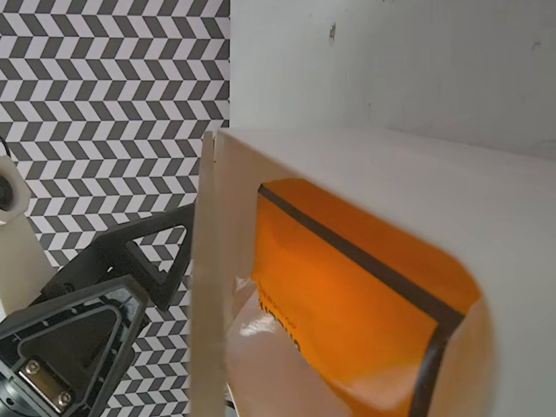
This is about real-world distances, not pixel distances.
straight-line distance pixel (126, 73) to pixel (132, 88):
18 mm
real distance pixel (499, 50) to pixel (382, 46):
75 mm
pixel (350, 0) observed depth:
285 mm
